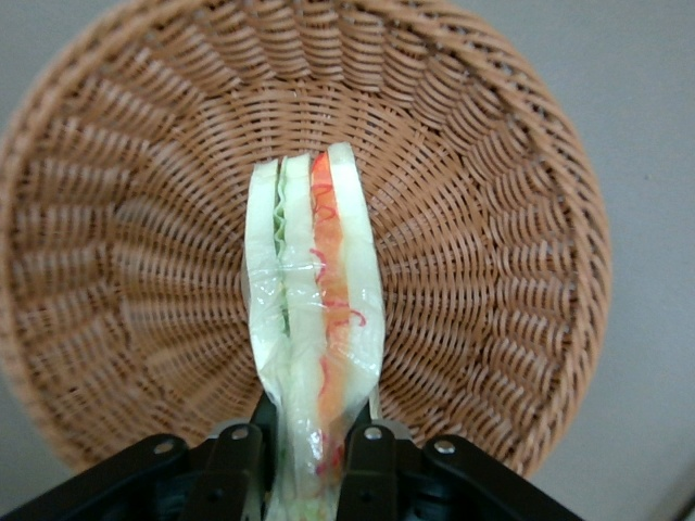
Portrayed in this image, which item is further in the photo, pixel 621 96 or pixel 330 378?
pixel 621 96

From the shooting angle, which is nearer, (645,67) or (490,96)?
(490,96)

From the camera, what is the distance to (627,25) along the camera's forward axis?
0.221m

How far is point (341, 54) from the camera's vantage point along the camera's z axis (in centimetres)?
19.9

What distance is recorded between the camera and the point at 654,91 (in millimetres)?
228

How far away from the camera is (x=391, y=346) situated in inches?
9.56

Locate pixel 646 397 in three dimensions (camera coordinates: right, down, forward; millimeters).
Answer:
(187, 83, 264)

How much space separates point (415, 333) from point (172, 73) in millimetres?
182

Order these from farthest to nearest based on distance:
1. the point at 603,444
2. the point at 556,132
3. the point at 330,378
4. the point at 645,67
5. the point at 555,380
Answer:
1. the point at 603,444
2. the point at 645,67
3. the point at 555,380
4. the point at 556,132
5. the point at 330,378

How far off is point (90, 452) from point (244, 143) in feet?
0.597

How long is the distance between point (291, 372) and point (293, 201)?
2.57 inches

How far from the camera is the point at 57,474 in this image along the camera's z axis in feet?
0.910

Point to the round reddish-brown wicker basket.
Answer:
[489,217]

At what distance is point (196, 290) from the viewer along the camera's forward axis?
0.778 ft

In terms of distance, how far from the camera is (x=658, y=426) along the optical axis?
0.877 ft

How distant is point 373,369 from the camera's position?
0.471 feet

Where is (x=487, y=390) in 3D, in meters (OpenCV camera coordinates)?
(0.076, 0.069, 0.233)

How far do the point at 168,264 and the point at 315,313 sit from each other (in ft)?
0.417

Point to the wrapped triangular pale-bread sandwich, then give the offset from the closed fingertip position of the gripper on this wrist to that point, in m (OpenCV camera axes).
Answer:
[313, 327], offset (-0.001, -0.031, -0.018)
